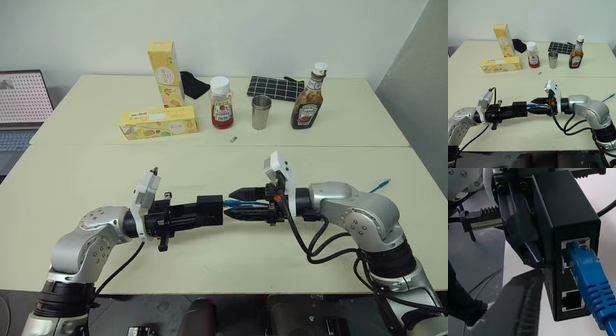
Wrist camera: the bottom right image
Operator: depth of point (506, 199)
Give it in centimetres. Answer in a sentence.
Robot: Seen from the camera, point (506, 199) lies at a depth of 16.8cm.
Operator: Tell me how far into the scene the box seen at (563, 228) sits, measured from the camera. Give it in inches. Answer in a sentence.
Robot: Seen from the camera, the box seen at (563, 228) lies at a depth of 4.4in.
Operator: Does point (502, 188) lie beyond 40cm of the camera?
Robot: no
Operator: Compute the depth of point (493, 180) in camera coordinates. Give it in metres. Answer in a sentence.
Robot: The z-distance from the camera to point (493, 180) is 0.189m.
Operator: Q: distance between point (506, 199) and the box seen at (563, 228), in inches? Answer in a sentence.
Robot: distance from point (506, 199) to the box seen at (563, 228) is roughly 2.6in
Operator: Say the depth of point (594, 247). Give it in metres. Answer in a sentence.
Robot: Looking through the camera, point (594, 247) is about 0.118m away.
